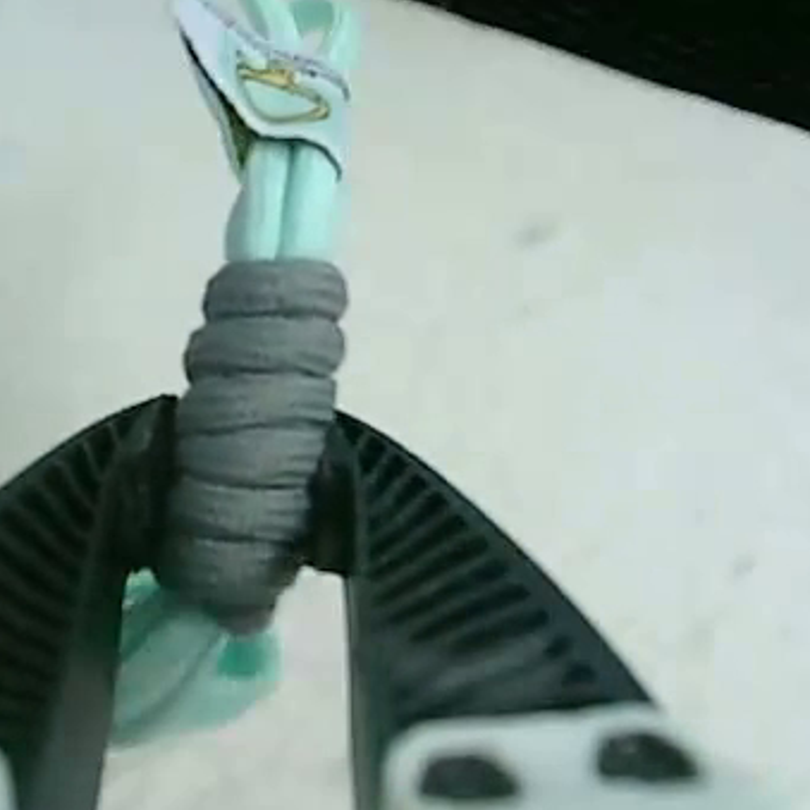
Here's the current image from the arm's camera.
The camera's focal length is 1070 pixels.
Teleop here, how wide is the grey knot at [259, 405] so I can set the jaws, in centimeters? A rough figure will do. 2 cm.
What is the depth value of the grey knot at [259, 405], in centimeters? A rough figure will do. 13 cm.
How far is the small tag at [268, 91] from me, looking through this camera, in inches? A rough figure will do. 6 in.
